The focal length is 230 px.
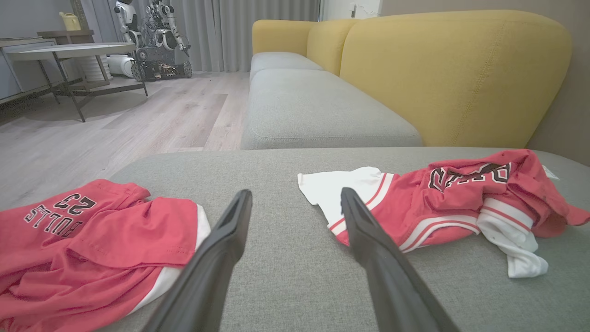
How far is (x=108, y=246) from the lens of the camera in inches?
8.85

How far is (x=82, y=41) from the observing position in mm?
2114

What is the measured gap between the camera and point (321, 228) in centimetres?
27.9

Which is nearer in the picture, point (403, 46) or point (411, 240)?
point (411, 240)

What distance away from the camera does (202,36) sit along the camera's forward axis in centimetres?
314.6

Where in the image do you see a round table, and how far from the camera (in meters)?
(69,50), 1.337 meters

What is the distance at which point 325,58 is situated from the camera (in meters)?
1.820

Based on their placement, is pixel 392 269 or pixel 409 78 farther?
pixel 409 78

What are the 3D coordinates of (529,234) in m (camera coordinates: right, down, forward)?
(0.257, 0.064, 0.235)

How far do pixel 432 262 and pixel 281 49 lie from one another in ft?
9.372

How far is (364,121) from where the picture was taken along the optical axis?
69.8 centimetres

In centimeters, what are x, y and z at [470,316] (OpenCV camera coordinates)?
(16.3, 13.1, 20.1)

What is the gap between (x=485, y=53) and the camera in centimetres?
54.9

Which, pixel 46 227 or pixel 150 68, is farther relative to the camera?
pixel 150 68

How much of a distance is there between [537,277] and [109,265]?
0.445 meters

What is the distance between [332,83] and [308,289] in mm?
1061

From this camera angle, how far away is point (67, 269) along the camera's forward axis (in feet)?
0.627

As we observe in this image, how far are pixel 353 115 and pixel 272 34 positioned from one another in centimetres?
235.0
